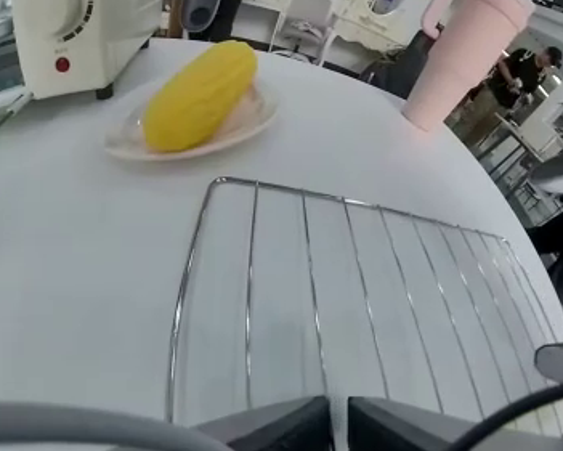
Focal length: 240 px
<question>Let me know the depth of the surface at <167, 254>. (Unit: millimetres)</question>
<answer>113</answer>
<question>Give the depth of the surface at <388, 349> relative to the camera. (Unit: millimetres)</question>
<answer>107</answer>
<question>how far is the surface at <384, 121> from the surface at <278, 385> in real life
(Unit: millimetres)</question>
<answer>345</answer>
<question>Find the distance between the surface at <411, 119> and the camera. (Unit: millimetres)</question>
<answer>353</answer>
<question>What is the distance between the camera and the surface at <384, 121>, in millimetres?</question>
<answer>315</answer>
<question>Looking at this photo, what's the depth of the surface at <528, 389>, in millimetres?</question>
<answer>99</answer>
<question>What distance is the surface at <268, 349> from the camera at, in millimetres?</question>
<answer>97</answer>
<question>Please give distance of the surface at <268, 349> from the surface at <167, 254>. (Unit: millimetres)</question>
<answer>64</answer>
